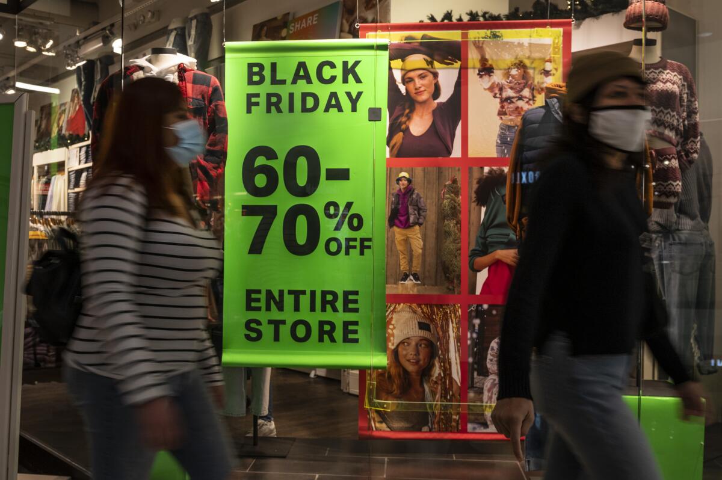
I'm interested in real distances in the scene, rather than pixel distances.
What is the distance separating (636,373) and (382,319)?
991mm

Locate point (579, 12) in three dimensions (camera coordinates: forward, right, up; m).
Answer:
(2.92, 0.95, 0.98)

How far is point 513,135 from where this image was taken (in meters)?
2.99

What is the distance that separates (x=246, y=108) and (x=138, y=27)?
67 centimetres

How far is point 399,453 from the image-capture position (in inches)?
129

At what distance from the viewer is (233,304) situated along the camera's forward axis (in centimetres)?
282

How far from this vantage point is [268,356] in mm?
2779

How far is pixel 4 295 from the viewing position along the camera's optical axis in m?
2.36

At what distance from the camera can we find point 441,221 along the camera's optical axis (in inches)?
121

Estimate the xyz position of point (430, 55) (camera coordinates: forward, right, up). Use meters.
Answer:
(3.03, 0.31, 0.83)

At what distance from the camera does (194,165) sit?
282cm

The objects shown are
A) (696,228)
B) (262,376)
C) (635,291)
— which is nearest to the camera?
(635,291)

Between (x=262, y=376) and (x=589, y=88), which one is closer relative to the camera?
(x=589, y=88)

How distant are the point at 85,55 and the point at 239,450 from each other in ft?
6.58

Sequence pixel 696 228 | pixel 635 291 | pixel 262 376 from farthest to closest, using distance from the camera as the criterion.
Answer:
pixel 262 376, pixel 696 228, pixel 635 291

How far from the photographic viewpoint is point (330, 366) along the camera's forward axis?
273 cm

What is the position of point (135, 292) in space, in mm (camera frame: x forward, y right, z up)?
(1300, -435, -100)

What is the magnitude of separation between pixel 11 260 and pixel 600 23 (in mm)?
2474

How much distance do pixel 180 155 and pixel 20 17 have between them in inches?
105

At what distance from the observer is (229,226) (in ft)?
9.32

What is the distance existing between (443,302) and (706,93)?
1.35 metres

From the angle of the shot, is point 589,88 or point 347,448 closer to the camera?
point 589,88
